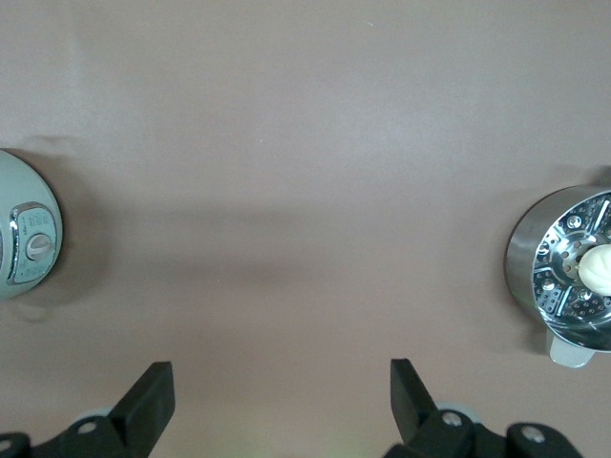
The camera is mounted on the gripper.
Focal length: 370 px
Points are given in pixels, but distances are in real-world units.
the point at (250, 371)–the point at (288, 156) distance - 377 mm
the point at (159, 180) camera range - 596 mm
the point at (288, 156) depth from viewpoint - 577 mm
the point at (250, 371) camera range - 645 mm
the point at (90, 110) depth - 581 mm
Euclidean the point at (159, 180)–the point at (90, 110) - 154 mm
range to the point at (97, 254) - 623 mm
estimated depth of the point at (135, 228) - 612 mm
